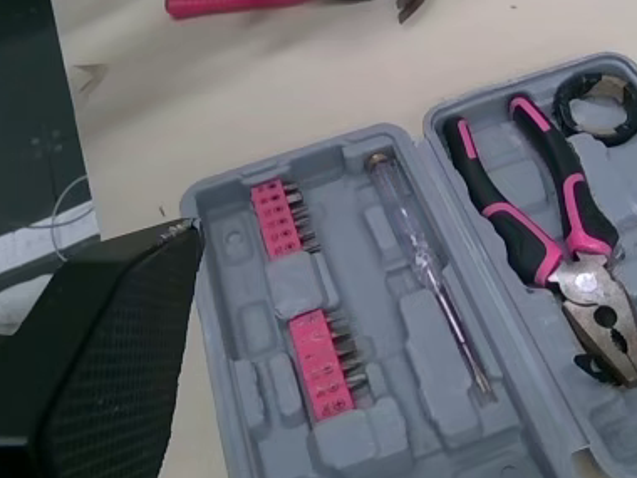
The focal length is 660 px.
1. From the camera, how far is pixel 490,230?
29.6 cm
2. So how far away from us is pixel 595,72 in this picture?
33.4 cm
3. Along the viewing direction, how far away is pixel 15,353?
6.5 cm
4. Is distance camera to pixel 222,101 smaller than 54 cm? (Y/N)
Y
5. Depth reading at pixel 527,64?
37.2 cm
